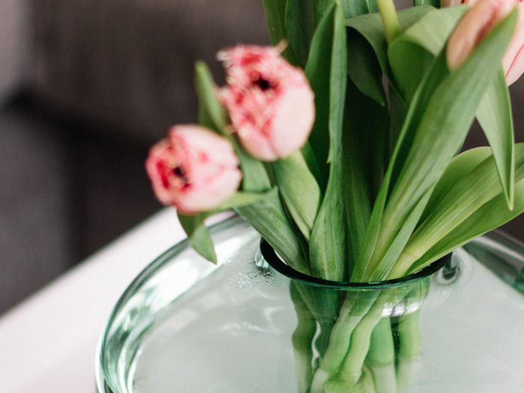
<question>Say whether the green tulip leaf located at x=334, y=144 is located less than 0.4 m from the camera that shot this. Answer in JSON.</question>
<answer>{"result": false}</answer>
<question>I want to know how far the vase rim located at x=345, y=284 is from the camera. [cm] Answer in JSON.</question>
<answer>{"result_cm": 66.6}</answer>
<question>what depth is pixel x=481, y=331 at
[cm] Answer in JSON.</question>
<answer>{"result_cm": 72.4}</answer>
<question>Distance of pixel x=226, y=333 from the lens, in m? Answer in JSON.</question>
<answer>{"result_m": 0.723}</answer>
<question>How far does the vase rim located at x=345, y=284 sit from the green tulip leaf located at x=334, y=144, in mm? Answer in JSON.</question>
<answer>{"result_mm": 59}</answer>
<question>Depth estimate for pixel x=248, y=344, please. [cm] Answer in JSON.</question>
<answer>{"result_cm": 70.9}</answer>
